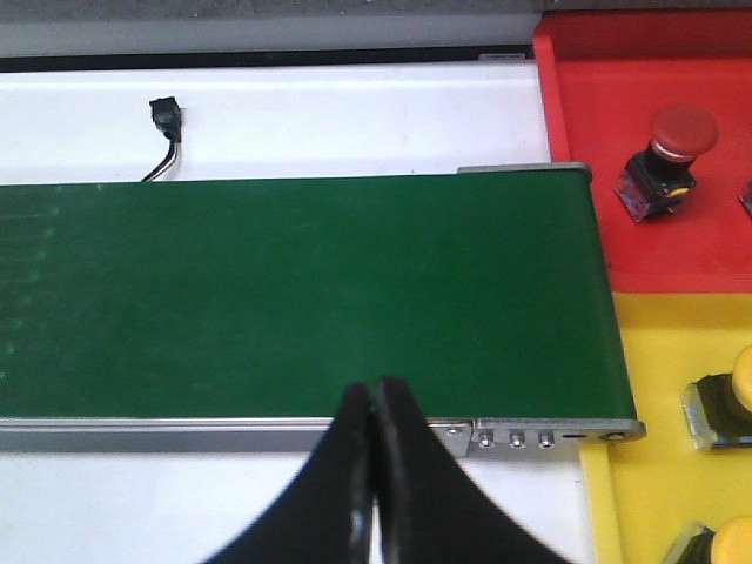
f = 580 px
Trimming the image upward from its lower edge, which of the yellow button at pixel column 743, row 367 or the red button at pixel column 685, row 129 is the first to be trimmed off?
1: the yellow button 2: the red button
1
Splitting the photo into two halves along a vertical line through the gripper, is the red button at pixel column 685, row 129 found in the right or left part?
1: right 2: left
1
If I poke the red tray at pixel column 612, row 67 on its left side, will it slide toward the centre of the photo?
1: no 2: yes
1
